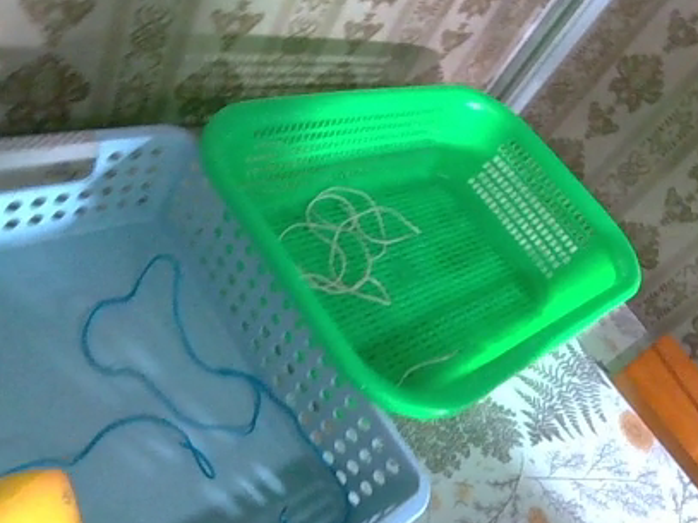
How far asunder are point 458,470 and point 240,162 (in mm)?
282

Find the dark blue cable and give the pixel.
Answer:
(168, 374)

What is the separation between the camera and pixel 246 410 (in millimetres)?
444

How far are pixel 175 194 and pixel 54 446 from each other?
7.34 inches

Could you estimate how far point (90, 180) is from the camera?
44.2 cm

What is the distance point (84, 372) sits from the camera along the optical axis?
0.413 meters

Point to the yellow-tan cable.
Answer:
(338, 247)

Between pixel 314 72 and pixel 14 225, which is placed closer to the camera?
pixel 14 225

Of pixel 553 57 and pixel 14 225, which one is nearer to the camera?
pixel 14 225

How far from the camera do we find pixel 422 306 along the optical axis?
0.579 metres

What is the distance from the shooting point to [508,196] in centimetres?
68.9

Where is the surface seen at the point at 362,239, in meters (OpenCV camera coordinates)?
(0.013, -0.020, 0.591)

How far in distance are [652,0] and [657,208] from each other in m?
0.235

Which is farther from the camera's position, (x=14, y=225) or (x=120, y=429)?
(x=14, y=225)

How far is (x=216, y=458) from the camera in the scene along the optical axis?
415mm

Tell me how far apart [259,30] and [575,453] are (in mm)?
453

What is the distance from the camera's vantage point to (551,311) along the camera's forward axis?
0.638 m

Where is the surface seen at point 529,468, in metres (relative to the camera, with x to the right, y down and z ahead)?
(0.144, 0.166, 0.525)

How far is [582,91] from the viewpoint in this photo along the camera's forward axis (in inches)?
31.65
